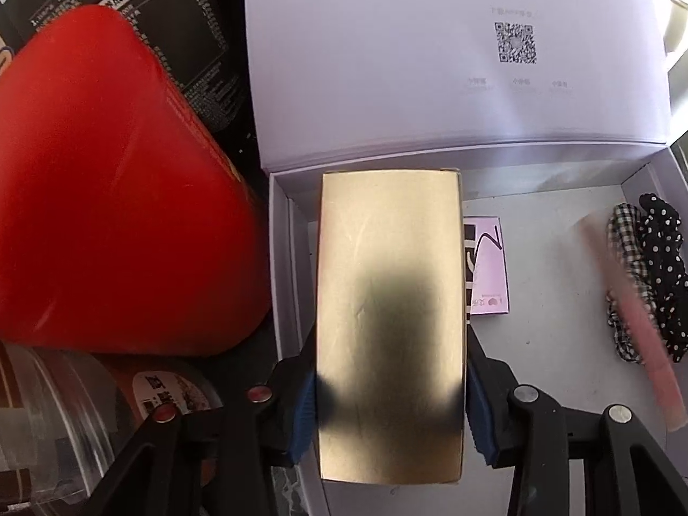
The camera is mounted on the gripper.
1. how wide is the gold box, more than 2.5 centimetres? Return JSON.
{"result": true}
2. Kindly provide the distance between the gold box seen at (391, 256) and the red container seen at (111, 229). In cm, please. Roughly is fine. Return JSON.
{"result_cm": 8}
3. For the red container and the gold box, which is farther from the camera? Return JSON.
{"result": "gold box"}
